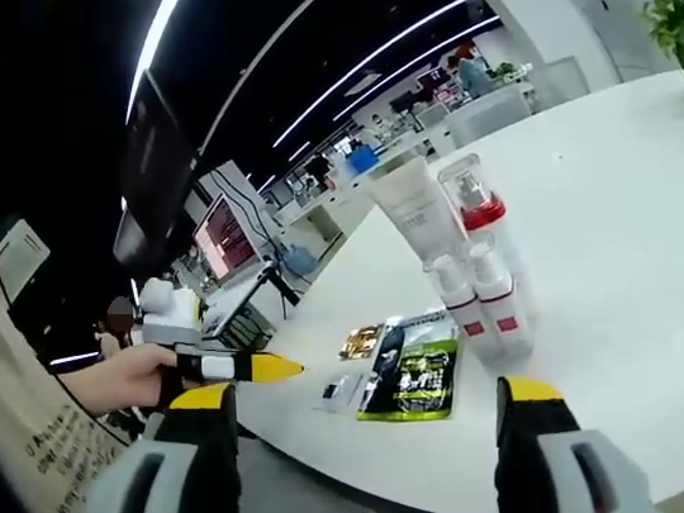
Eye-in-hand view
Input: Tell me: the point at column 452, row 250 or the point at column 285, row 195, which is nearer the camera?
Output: the point at column 452, row 250
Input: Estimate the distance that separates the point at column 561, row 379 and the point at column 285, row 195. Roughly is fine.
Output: 5381 millimetres
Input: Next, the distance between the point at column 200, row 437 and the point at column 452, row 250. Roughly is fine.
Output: 216 millimetres
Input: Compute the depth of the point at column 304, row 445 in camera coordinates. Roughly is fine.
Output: 269 millimetres
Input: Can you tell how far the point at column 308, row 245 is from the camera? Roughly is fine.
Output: 3856 millimetres
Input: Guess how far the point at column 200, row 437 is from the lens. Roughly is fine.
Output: 62 millimetres
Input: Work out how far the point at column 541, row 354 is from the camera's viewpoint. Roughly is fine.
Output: 172 millimetres
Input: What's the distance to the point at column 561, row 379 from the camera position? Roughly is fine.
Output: 139 millimetres
